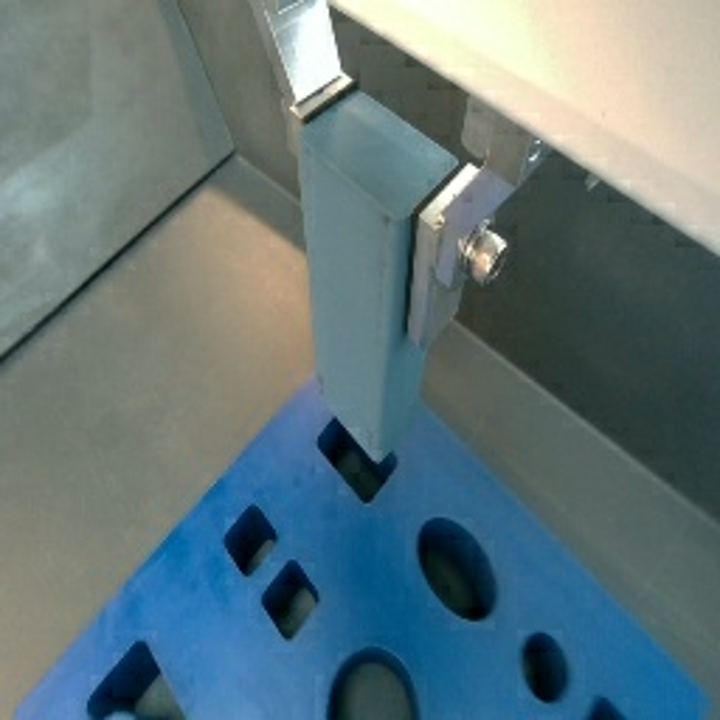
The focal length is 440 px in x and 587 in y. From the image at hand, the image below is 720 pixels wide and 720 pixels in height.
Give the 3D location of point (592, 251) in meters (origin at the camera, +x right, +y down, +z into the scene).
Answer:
(0.142, -0.048, 0.257)

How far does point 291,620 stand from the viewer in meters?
0.249

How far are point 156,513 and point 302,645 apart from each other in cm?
13.9

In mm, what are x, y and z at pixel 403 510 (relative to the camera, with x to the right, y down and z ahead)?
(28, 61, 238)

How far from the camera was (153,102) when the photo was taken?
1.343 ft

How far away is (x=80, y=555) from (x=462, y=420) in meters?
0.266

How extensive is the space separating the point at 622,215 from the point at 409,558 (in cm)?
18.0

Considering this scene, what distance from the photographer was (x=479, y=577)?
0.799 ft

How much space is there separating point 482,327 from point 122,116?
1.140ft

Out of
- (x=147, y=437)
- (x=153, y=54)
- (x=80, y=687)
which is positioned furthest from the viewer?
(x=153, y=54)

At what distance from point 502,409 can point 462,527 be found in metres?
0.105

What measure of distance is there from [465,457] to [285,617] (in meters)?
0.124

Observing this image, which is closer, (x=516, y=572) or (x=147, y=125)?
(x=516, y=572)

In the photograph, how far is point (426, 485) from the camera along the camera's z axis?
0.798 feet

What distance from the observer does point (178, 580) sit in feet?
0.739

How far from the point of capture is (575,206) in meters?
0.251

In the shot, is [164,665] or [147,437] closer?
[164,665]

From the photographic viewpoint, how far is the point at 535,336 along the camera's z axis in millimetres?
311

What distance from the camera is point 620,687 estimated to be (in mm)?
200

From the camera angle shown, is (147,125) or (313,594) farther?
(147,125)

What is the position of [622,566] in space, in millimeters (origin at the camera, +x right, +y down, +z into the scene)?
(168, 96, 270)

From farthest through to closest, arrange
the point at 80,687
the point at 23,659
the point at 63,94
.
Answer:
the point at 63,94 → the point at 23,659 → the point at 80,687

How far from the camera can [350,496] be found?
242mm
